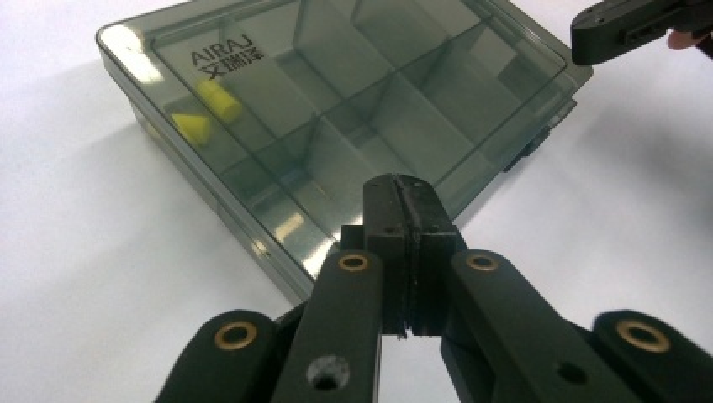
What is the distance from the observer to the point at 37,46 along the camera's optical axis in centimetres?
16.9

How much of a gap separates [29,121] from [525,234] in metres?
0.247

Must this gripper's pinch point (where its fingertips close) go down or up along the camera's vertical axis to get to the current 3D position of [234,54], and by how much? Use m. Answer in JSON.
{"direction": "up", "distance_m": 0.066}

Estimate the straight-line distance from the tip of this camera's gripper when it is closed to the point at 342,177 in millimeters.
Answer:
56

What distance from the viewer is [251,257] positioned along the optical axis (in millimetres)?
157

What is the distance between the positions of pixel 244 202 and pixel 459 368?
0.283 feet

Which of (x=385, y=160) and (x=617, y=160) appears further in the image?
(x=617, y=160)

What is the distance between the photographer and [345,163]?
0.155 meters

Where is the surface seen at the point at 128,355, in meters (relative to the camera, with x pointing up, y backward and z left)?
(-0.055, -0.129, 0.081)

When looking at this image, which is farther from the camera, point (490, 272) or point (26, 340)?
point (26, 340)

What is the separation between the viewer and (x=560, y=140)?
0.253m

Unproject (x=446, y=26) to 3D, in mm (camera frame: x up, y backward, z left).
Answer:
(103, -213, -53)

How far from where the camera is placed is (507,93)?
19.6 cm

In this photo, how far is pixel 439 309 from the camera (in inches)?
3.27

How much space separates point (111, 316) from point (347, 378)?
12.3 centimetres

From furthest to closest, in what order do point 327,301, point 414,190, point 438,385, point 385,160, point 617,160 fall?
point 617,160 > point 385,160 > point 438,385 > point 414,190 > point 327,301

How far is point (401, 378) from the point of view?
15.3 cm

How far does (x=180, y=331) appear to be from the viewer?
137 mm

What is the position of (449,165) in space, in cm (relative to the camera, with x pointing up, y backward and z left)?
(1.8, -18.0, -4.6)

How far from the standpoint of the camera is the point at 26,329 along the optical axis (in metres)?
0.124

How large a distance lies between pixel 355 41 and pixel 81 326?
0.545ft

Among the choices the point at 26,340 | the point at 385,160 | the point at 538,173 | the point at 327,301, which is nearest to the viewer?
the point at 327,301

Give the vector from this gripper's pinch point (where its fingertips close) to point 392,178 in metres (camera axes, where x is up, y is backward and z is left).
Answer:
(0.009, -0.007, -0.002)

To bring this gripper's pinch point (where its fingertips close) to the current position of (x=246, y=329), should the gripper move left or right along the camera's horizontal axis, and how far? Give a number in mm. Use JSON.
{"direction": "left", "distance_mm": 28}

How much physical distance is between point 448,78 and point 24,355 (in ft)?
0.739

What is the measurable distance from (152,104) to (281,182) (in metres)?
0.064
